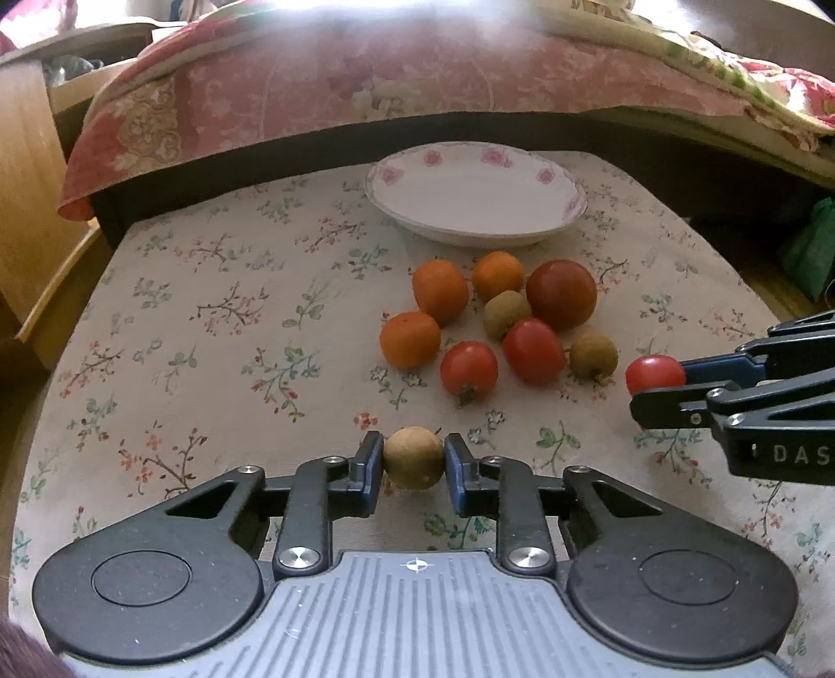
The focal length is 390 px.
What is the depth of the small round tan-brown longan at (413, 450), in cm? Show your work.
True span ~ 2.5 cm
Endpoints: (413, 426), (413, 490)
Span in pixels = 490 - 426 = 64 px
Depth = focal length * true span / span in pixels = 390 * 2.5 / 64 = 15.2 cm
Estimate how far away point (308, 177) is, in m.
0.374
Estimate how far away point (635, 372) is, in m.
0.167
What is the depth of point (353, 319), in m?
0.238
